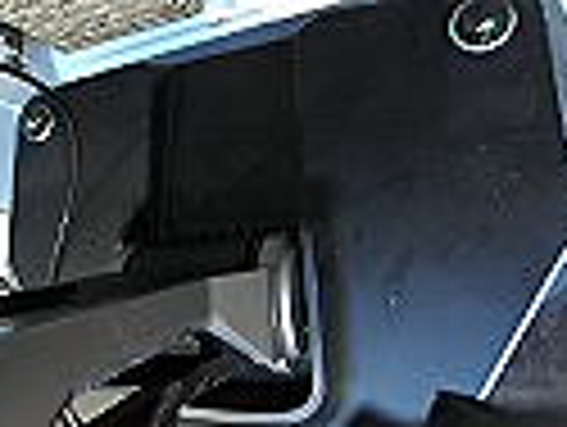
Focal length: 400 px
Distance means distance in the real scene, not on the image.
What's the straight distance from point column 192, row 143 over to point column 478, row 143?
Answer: 31.9 centimetres
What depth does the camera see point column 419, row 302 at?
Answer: 37.8 centimetres
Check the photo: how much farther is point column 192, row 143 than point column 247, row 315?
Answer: 22.5 centimetres
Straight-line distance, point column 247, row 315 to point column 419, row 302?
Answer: 18.0 centimetres
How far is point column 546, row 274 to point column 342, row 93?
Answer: 25.0 centimetres
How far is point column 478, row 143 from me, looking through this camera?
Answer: 38.9 centimetres
